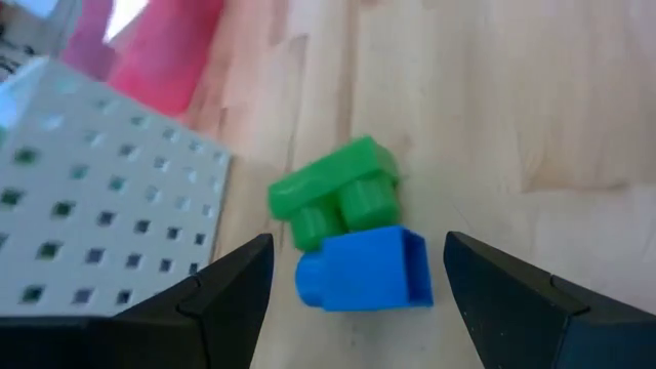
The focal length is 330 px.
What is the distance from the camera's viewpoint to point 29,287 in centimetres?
14.8

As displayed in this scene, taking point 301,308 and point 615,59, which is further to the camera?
point 301,308

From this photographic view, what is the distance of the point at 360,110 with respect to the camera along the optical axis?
0.204m

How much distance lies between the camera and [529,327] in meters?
0.067

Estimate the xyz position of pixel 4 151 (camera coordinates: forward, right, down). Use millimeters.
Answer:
(145, -143, -16)

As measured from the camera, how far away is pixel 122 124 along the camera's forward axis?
0.187 m

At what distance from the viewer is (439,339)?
0.463ft

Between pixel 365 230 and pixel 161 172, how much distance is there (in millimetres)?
134

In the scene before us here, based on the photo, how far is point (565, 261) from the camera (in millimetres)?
126

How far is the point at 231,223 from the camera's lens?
234 mm

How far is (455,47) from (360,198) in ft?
0.340

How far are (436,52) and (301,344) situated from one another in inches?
6.98

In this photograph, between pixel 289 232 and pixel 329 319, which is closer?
pixel 329 319

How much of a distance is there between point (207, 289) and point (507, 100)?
155mm

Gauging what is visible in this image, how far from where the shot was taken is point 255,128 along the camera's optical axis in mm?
253

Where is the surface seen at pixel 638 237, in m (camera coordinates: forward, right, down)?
(0.118, 0.110, 0.018)

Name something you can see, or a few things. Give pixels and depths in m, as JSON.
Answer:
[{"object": "green brick", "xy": [333, 191], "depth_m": 0.158}, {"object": "small blue plastic brick", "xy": [366, 269], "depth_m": 0.136}]
